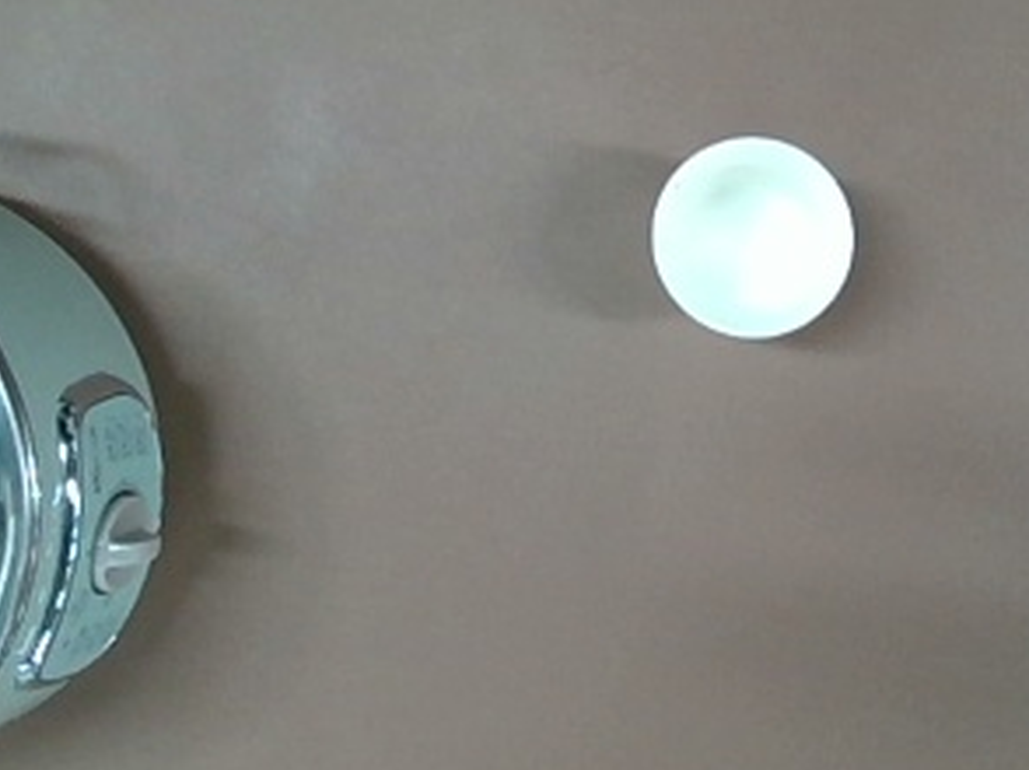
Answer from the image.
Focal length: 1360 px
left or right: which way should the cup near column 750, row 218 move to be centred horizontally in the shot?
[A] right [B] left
B
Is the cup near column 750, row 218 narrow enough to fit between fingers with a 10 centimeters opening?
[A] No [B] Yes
B
